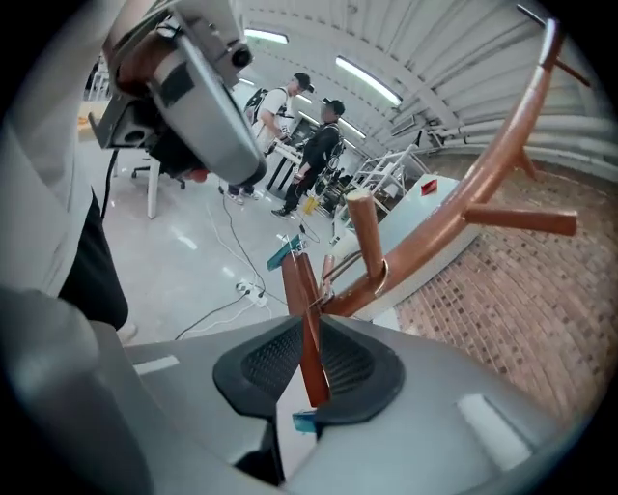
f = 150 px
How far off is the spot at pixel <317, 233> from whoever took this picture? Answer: Around 2448 mm.
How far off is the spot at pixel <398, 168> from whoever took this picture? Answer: Around 1859 mm.
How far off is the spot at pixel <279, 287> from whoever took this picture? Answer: Around 1202 mm.
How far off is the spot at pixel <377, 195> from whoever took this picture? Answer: Around 2175 mm.
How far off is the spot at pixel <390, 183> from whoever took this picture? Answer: Around 2022 mm.
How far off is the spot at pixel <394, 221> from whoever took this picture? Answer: Around 1192 mm.
